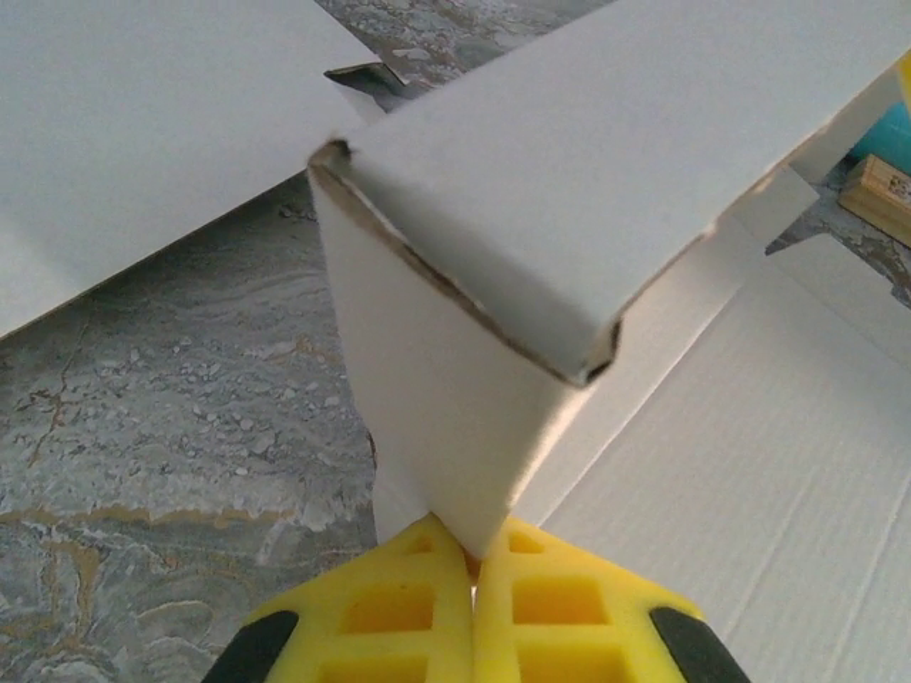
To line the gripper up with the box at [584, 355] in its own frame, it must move 5 centimetres up.
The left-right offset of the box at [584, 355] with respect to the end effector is 1 centimetre to the right.
